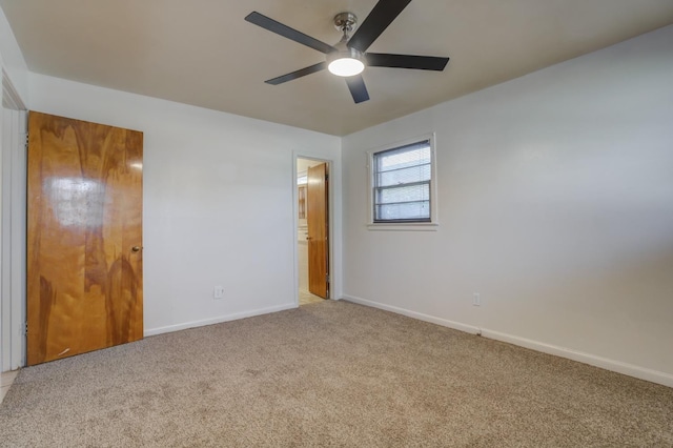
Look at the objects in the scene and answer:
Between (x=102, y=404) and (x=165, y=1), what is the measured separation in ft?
8.34

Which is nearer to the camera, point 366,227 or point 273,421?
point 273,421

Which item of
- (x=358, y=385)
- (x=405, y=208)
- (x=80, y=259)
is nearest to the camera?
(x=358, y=385)

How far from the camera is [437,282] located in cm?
362

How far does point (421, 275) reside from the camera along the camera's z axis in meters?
3.80

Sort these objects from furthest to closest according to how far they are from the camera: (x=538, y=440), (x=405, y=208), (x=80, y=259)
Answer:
(x=405, y=208) > (x=80, y=259) > (x=538, y=440)

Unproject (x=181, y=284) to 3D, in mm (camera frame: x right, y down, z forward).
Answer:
(-1702, 664, 3502)

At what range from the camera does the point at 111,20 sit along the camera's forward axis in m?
2.11

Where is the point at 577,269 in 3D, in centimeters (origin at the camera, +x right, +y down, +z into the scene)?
(199, 38, 263)

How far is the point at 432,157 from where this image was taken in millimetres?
3666

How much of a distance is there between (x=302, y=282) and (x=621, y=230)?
188 inches

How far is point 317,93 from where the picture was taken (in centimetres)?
325

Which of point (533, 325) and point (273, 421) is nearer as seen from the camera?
point (273, 421)

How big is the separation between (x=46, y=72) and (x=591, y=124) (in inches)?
181

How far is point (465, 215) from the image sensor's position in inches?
133

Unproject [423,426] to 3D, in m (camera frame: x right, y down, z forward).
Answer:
(0.49, 1.14, 1.79)

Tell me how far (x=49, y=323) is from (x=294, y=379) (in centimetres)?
214

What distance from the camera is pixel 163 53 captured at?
249 centimetres

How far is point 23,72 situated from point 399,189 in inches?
148

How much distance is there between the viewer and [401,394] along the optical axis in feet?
6.95

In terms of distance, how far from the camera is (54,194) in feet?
8.91

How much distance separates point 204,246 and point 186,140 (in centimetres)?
121

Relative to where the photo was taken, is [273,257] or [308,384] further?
[273,257]
